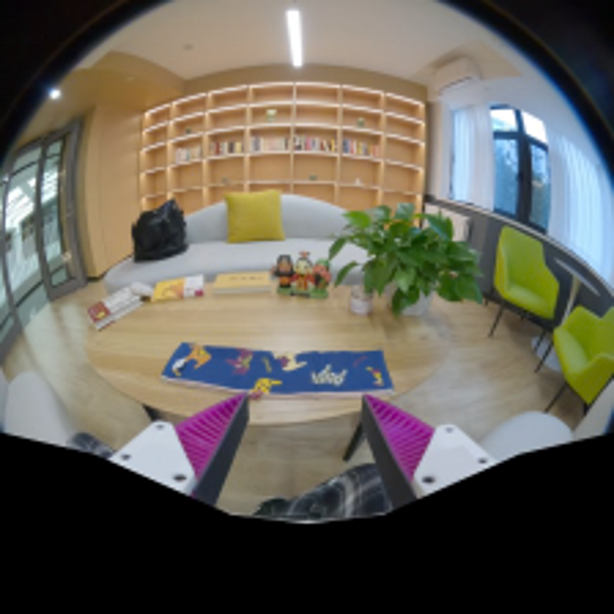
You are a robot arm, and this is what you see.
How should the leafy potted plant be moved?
Hold the pot, not the leaves
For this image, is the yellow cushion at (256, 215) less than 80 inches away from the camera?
yes
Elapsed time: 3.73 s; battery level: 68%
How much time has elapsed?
3.73 s
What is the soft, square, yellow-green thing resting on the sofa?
It is a cushion.
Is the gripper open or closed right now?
Open
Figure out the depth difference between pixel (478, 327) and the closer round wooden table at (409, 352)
roughly 38.3 inches
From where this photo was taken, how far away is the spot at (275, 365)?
roughly 20.1 inches
